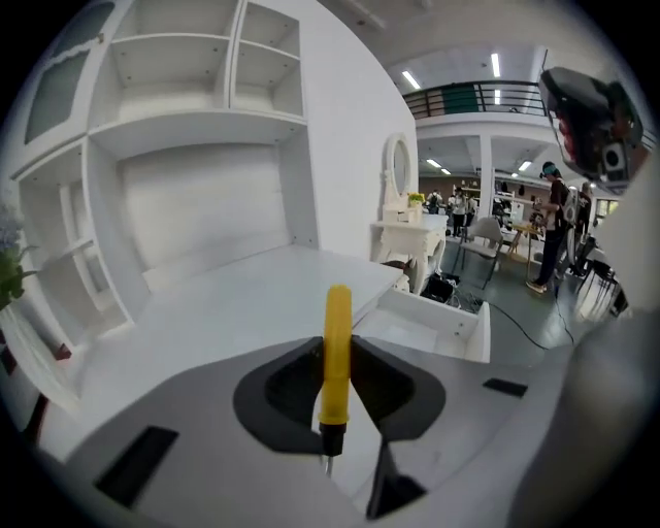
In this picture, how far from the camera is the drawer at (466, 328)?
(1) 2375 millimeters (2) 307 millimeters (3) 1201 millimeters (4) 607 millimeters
2
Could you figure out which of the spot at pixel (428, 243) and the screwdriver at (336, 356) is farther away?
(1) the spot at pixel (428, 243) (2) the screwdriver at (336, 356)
1
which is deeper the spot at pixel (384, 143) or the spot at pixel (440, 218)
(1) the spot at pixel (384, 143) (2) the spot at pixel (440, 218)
2
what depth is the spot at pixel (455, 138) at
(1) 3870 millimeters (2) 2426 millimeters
2
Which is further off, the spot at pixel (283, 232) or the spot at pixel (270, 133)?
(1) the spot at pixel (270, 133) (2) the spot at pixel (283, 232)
2
